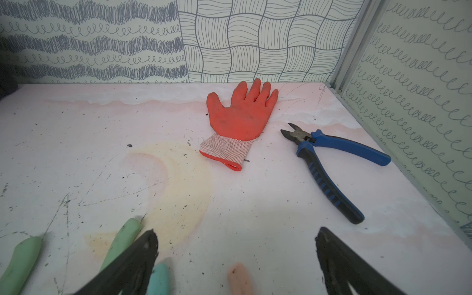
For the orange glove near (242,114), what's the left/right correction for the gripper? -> Right: 1.3 cm.
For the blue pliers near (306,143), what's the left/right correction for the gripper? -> Right: 10.3 cm.
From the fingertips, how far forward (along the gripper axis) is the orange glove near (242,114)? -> 21.0 cm.
